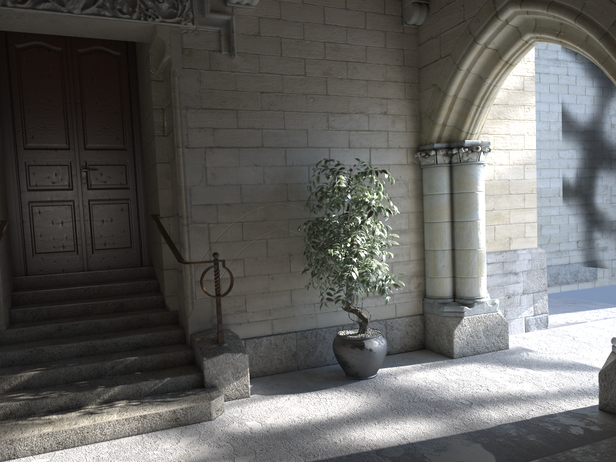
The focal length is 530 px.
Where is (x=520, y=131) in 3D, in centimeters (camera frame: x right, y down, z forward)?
(197, -115, 494)

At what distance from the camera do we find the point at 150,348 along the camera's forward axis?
12.5 feet

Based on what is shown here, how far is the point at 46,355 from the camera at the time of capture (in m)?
3.56

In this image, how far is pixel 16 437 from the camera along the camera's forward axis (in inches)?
109

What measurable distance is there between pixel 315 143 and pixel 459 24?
1.38m

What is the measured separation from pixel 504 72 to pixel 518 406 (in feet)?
7.75

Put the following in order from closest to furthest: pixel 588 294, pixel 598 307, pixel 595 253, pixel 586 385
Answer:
pixel 586 385 < pixel 595 253 < pixel 598 307 < pixel 588 294

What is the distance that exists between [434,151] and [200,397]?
2.61m

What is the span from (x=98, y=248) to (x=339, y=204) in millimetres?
2306

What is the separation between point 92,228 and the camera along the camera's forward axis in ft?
15.2

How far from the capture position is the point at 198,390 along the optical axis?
3416mm

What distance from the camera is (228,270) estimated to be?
3.57 metres

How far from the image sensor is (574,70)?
523 centimetres

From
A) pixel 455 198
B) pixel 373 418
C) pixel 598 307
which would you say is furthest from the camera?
pixel 598 307

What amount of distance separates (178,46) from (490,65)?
7.41ft

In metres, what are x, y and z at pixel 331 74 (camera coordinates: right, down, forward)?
(0.18, -1.41, 4.15)

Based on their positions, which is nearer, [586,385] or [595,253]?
[586,385]

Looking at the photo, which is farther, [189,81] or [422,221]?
[422,221]

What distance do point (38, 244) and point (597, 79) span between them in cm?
525

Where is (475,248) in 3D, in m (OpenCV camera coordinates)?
(1.36, -0.06, 4.31)

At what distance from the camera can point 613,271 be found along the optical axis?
8369 millimetres

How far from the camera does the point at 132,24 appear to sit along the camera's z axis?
360cm

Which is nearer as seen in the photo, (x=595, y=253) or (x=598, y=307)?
(x=595, y=253)
